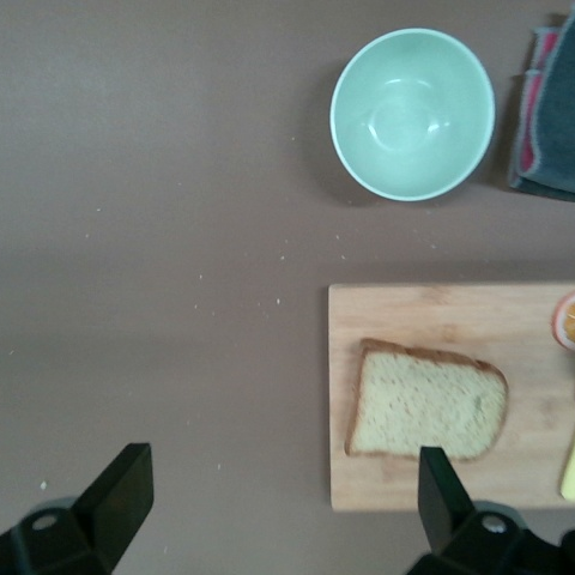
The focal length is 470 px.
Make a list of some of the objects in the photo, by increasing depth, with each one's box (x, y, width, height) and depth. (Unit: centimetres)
mint green bowl: [331, 29, 164, 172]; 37.4 cm
bread slice: [345, 339, 163, 121]; 42.4 cm

